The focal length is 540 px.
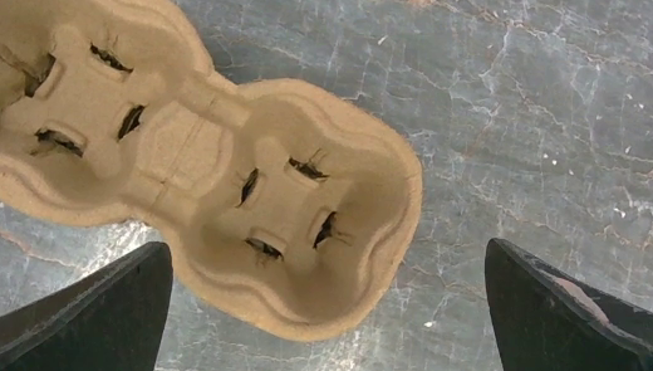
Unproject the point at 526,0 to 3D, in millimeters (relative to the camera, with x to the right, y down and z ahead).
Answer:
(131, -120, 352)

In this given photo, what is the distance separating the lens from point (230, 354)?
30.7 cm

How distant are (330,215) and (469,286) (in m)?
0.111

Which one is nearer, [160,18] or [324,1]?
[160,18]

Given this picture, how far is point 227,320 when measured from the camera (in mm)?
308

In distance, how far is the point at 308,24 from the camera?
1.064 ft

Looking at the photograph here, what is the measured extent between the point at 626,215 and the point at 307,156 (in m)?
0.230

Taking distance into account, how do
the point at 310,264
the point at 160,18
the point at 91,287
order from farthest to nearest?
the point at 310,264
the point at 160,18
the point at 91,287

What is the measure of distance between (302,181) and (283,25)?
0.103 metres

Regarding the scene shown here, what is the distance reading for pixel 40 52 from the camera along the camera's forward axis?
251 millimetres

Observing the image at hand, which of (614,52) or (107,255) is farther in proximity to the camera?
(614,52)

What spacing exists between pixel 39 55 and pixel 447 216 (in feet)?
0.778

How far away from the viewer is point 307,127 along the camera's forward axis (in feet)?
0.818

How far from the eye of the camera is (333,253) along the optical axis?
10.55 inches

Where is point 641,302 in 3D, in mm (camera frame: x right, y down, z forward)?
(210, 78, 356)

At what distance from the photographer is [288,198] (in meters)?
0.278

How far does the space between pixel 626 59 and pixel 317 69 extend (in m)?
0.213

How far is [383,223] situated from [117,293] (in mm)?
153

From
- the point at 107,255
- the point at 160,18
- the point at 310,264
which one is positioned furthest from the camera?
the point at 107,255

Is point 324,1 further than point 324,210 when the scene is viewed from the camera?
Yes

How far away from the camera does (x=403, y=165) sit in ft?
0.808

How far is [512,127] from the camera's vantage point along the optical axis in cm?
34.5

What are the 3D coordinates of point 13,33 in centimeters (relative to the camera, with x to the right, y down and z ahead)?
(-13.3, -6.5, 23.1)
